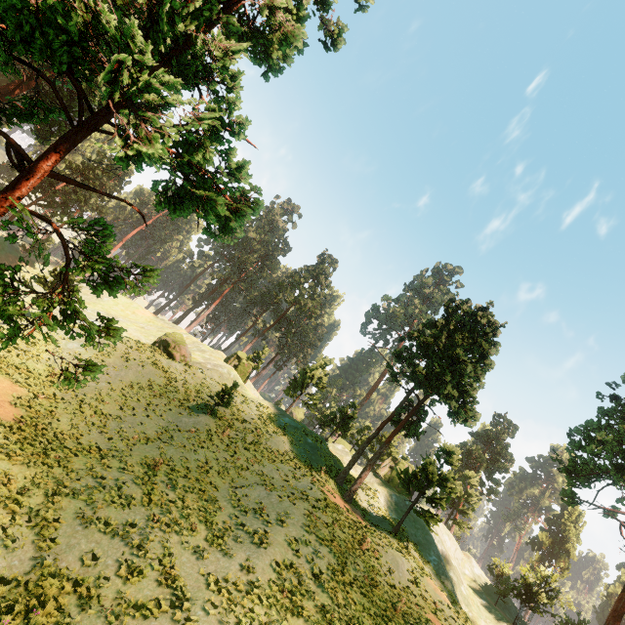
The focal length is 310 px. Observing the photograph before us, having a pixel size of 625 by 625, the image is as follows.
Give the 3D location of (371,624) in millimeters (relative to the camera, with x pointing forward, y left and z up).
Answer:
(14461, -2734, -14438)

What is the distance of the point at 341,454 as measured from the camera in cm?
4019

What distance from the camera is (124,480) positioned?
15523 millimetres

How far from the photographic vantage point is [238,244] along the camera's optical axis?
230ft

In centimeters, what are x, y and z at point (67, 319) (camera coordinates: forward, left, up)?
(767, 600, -18)

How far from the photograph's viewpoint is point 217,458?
22.4 metres

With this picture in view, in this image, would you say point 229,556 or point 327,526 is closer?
point 229,556

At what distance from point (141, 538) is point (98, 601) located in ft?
8.73

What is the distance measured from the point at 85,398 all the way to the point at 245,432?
42.1ft

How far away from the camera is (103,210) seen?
2313 inches

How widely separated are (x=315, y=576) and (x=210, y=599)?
573 centimetres

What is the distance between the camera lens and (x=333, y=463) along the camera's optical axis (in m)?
34.5

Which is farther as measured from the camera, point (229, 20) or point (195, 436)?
point (195, 436)

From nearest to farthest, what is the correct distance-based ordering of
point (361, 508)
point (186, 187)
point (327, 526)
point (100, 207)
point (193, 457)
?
point (186, 187) → point (327, 526) → point (193, 457) → point (361, 508) → point (100, 207)

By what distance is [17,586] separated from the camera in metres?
9.73

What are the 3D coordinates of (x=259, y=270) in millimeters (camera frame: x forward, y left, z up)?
(72125, 12284, 9804)

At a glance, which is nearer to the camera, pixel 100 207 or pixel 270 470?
pixel 270 470

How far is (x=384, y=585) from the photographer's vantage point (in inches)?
720

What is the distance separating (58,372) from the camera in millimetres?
22625

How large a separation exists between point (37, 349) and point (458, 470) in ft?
207

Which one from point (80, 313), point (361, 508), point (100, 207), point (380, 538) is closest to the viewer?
point (80, 313)

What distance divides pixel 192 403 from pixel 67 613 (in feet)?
66.4

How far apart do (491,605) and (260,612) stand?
1512 inches
